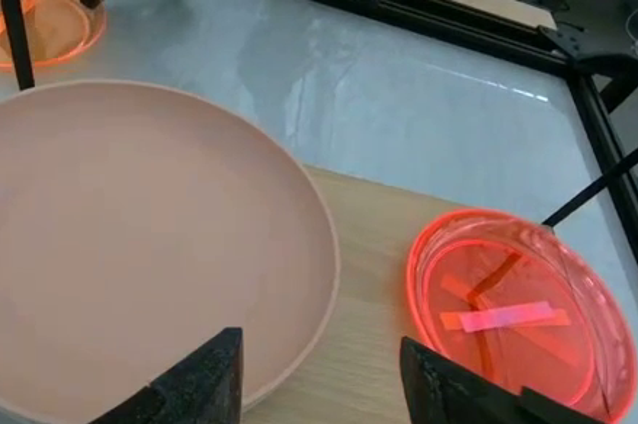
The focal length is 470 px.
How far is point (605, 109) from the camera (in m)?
0.549
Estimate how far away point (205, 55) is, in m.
0.447
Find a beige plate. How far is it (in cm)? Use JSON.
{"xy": [111, 230], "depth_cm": 23.7}
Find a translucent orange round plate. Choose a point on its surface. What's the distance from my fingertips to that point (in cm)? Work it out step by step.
Where the fingertips would meet: at (313, 347), depth ≈ 10.9 cm
Translucent orange round plate: at (518, 314), depth ≈ 30.4 cm
Ahead = object depth - fingertip depth = 30.4 - 10.9 = 19.5 cm
Right of the fingertips ≈ 15.1 cm
Down from the fingertips ≈ 1.2 cm
Total distance = √(ahead² + right² + down²) = √(19.5² + 15.1² + 1.2²) = 24.7 cm
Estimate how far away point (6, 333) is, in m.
0.190
